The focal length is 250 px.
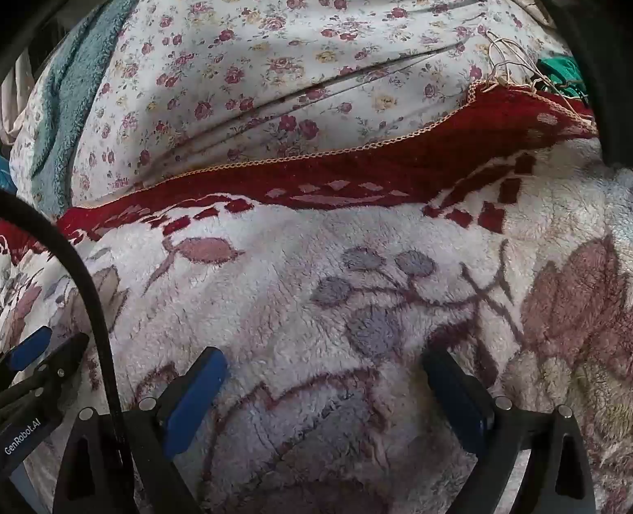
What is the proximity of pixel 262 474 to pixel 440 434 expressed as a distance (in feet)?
0.24

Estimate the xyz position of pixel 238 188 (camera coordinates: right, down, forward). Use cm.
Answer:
(-8.0, -7.2, 24.6)

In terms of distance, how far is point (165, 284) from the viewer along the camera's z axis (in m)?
0.14

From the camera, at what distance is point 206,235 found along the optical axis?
18.0cm

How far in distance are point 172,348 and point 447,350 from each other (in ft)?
0.45

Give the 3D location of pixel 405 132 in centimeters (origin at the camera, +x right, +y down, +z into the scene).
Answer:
(11.0, -15.8, 27.4)

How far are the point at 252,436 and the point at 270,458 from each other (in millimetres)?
12

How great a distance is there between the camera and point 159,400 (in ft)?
0.20

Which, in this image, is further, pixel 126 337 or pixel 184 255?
pixel 184 255

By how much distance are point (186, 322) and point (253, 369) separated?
4.7 centimetres

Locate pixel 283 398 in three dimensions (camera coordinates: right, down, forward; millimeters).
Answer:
(-14, 57, 90)

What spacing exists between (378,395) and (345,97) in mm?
304

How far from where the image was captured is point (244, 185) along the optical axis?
0.820ft

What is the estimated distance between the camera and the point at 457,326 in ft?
0.37

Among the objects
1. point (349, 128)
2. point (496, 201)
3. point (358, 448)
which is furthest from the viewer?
point (349, 128)

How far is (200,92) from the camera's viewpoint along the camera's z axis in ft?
0.88

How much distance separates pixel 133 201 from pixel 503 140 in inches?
17.68

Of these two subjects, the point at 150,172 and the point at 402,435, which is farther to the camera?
the point at 150,172

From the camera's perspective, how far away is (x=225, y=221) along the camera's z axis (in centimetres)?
19.3

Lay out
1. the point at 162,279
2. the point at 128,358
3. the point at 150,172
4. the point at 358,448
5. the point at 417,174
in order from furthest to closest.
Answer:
the point at 150,172, the point at 417,174, the point at 162,279, the point at 128,358, the point at 358,448

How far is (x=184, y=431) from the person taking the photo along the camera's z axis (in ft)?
0.19

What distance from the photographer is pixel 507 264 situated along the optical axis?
5.59 inches
